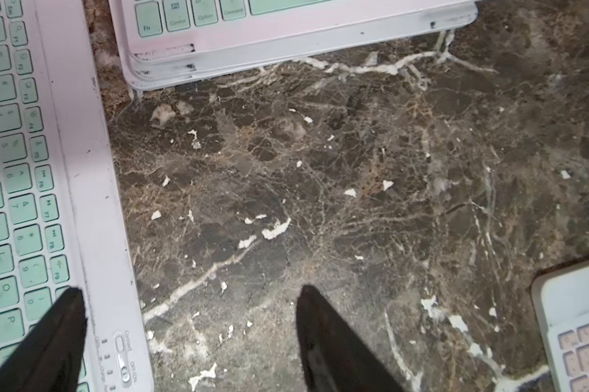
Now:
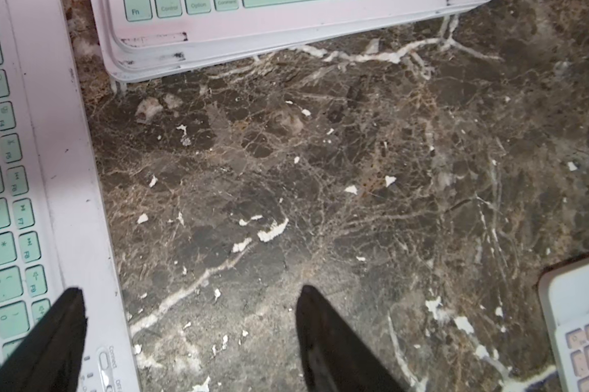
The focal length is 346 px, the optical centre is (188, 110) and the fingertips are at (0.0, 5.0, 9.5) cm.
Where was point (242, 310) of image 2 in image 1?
[247, 302]
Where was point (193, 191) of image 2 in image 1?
[203, 191]
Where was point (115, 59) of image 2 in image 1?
[132, 69]
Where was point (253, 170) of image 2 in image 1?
[258, 173]
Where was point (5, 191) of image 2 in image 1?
[33, 187]
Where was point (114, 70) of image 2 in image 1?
[132, 79]
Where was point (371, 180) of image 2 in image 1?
[370, 184]
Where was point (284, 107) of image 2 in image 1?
[287, 115]
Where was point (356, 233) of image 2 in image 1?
[355, 233]
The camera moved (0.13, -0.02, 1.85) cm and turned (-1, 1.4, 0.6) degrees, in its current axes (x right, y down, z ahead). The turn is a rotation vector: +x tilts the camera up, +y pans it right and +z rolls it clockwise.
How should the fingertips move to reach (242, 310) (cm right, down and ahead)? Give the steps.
Same point in image 1: (247, 302)
Lens distortion: small
With the camera's turn undone = (247, 302) rotated by (1, -1.4, -0.6) degrees = (240, 293)
Parallax in y = 293 - 310 = -17 px
Pixels from centre = 293 - 110 = 183 px
Depth = (focal length × move down - pixels from centre × move ahead) / parallax = (346 × (-0.02) - 183 × 1.85) / (-17) = (-6.92 - 338.55) / (-17) = -345.47 / (-17) = 20.3 cm
Right of the camera ≈ 3.2 cm
Down from the camera ≈ 11.0 cm
From the fingertips = (right, down, depth) - fingertips = (3.2, 11.0, 20.3) - (0.0, 5.0, 9.5) = (3.2, 6.0, 10.8) cm
Between the fingers? no
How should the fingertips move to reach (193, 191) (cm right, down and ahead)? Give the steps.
Same point in image 1: (203, 191)
Lens distortion: small
With the camera's turn undone = (203, 191) rotated by (1, -1.4, -0.6) degrees = (195, 184)
Parallax in y = 184 - 191 = -7 px, too small to triangulate
Depth ≈ 20.4 cm
Right of the camera ≈ 0.3 cm
Down from the camera ≈ 4.5 cm
From the fingertips = (right, down, depth) - fingertips = (0.3, 4.5, 20.4) - (0.0, 5.0, 9.5) = (0.3, -0.5, 10.9) cm
Between the fingers? no
